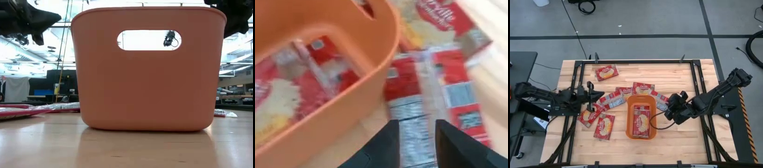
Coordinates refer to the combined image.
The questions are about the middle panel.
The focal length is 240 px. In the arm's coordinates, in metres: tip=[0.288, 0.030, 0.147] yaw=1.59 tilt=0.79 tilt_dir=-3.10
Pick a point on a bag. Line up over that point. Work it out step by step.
Bag: at (417, 113)
Going straight down, the gripper lands at: (410, 167)
Offset right in the picture ≈ 0.008 m
Offset up in the picture ≈ 0.058 m
Picture right, in the arm's axes = (cos(yaw), sin(yaw)) = (cos(1.59), sin(1.59)) = (-0.019, 1.000)
Picture up, in the arm's axes = (-sin(yaw), cos(yaw)) = (-1.000, -0.019)
Move = offset right · picture right + offset up · picture up = 0.008 · (-0.019, 1.000) + 0.058 · (-1.000, -0.019) = (-0.058, 0.007) m
Target = tip + move = (0.288, 0.030) + (-0.058, 0.007) = (0.230, 0.037) m
Distance to move = √((-0.058)² + 0.007²) = 0.058 m
Lined up to begin with (within 0.02 m)? 0.058 ≥ 0.02, so no
